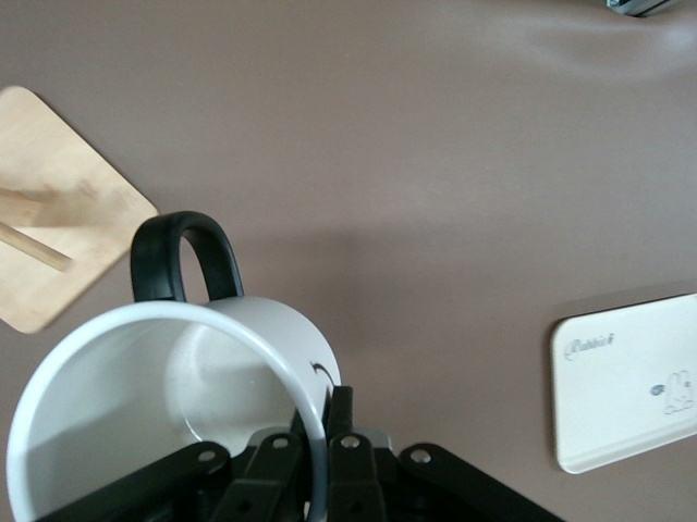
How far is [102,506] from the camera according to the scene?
91mm

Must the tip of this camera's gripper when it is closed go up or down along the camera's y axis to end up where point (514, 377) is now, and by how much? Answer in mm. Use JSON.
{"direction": "down", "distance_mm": 85}

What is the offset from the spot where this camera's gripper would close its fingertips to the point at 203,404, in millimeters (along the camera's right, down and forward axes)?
(-56, -1, 22)

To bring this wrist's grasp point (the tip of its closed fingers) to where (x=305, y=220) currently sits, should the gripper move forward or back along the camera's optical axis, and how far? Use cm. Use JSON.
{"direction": "forward", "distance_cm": 29.3}

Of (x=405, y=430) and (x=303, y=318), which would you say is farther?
(x=405, y=430)

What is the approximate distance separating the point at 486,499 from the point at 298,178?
0.40m

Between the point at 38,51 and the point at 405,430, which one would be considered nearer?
the point at 38,51

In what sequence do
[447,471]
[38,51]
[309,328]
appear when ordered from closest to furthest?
[447,471], [309,328], [38,51]

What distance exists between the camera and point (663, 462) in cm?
64.6

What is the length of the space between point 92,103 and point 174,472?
0.40 m

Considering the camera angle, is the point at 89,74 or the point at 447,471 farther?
the point at 89,74

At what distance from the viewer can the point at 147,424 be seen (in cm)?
16.8

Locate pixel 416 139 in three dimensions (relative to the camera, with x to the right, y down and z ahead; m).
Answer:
(0.075, -0.147, 0.492)

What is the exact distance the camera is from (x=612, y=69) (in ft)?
1.88

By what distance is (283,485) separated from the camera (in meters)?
0.10

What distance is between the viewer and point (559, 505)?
58.6 centimetres

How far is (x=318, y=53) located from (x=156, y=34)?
0.16 meters

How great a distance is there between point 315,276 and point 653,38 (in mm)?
589

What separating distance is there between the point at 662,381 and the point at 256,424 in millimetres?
686

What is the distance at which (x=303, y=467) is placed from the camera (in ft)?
0.40

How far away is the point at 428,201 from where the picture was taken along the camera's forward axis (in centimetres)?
50.0

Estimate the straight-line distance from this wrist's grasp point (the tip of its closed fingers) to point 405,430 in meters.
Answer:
0.38

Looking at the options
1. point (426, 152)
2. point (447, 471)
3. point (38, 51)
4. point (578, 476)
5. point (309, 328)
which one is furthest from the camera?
point (578, 476)

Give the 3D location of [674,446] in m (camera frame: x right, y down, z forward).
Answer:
(0.501, 0.281, 0.651)

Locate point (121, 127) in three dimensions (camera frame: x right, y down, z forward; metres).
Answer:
(-0.219, -0.131, 0.398)

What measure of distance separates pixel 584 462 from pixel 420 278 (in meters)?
0.37

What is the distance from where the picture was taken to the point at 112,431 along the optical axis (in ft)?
0.49
